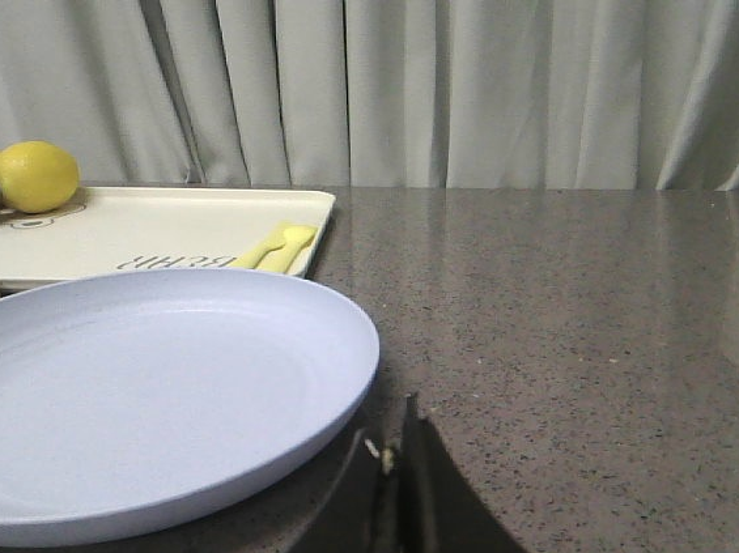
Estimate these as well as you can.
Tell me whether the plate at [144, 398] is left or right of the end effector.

left

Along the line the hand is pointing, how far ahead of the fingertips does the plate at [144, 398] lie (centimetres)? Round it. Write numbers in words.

eighteen centimetres

